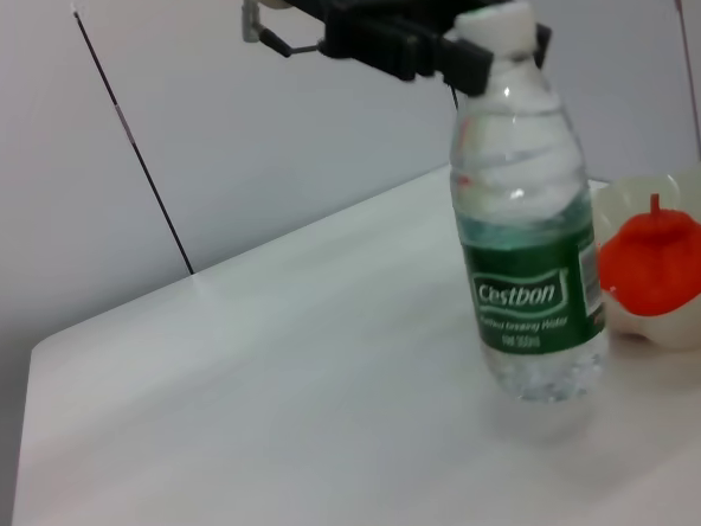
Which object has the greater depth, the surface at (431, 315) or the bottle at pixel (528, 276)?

The surface at (431, 315).

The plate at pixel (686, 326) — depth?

About 41.4 centimeters.

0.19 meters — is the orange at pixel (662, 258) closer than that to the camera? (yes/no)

No.

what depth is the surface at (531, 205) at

About 33.6 centimeters.

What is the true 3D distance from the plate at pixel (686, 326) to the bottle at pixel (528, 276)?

About 12.9 centimeters.

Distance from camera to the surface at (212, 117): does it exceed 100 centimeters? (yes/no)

No.

